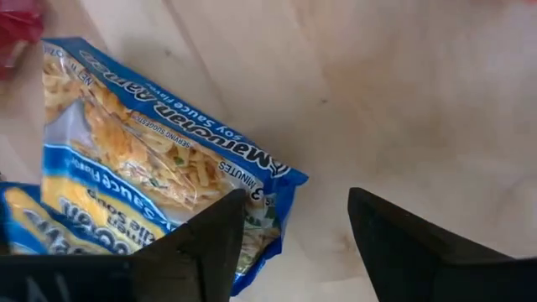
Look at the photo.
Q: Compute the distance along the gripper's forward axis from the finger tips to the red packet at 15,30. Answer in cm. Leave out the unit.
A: 5.3
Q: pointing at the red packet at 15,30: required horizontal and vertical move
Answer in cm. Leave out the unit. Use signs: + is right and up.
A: [-13.9, +6.5]
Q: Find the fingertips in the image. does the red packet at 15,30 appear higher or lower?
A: higher
